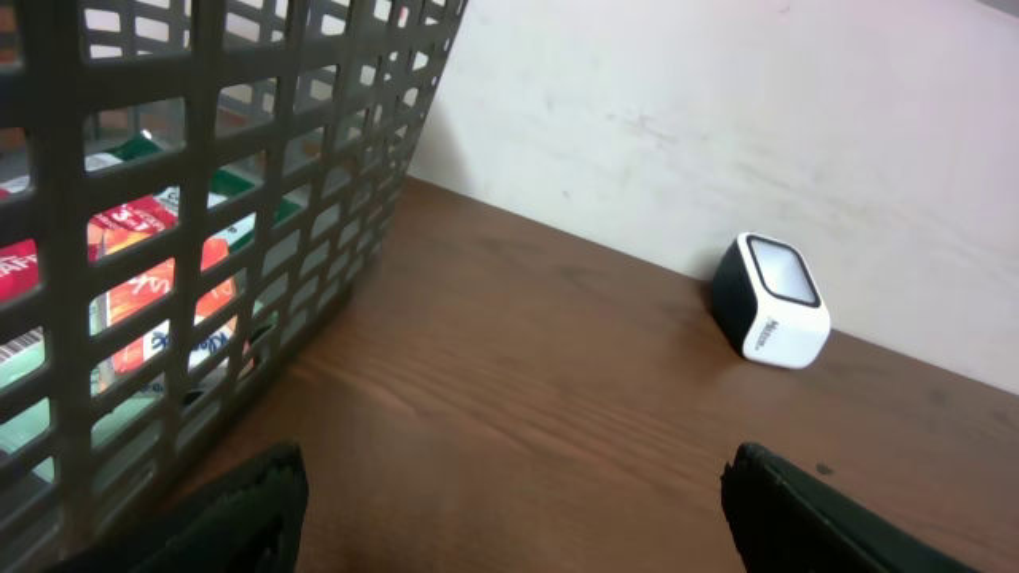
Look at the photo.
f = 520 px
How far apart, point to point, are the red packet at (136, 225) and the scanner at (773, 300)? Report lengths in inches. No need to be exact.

Close to 20 inches.

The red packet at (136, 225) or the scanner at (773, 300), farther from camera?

It's the scanner.

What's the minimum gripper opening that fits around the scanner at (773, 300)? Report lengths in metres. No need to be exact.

I'd put it at 0.13 metres.

